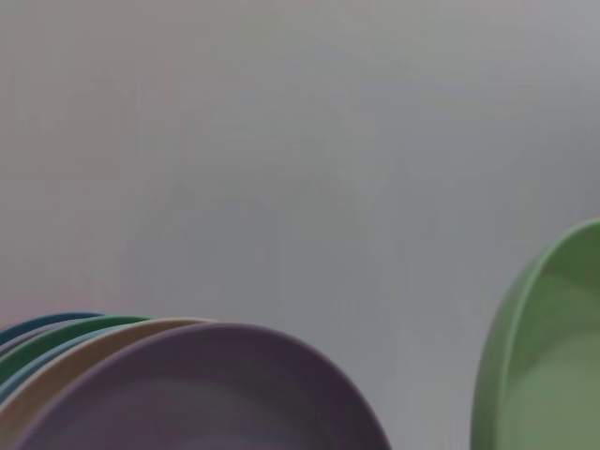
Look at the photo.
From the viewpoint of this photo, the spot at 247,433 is twenty-eight centimetres away.
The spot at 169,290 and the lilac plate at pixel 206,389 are twenty-one centimetres apart.
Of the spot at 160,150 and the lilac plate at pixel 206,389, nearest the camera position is the lilac plate at pixel 206,389.
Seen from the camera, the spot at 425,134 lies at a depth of sixty-one centimetres.
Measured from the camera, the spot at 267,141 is fifty-two centimetres away.
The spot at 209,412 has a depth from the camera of twenty-six centimetres.
